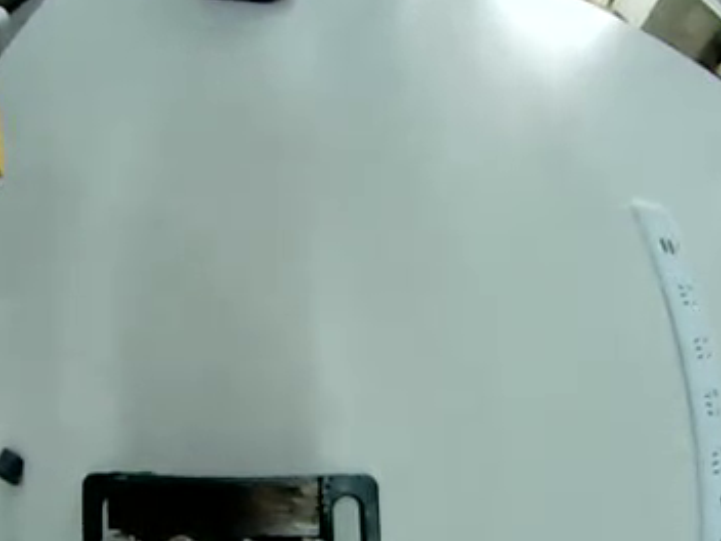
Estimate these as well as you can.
Given the surface at 654,316 and the surface at 644,521, return the one farther from the camera.

surface at 654,316

The surface at 230,42 to the surface at 644,521, how far? [centimetres] Just the number.

45.8

Given 40 centimeters, is the surface at 128,183 nearer the camera than that?

Yep

Taking depth into account, what's the distance between the surface at 654,316 and the surface at 476,50? [centimetres] Just the number.

27.7

What's the z-distance of the surface at 476,50 from the camera? [centimetres] Just the number.

37.1

In terms of depth, which comes first from the camera: the surface at 230,42 or the surface at 271,335?

surface at 271,335

dist the surface at 359,429 to the surface at 271,335? [centimetres] Just the number.

6.2

What's the z-distance of the surface at 359,429 from the camera? [centimetres] Just the number.

19.3

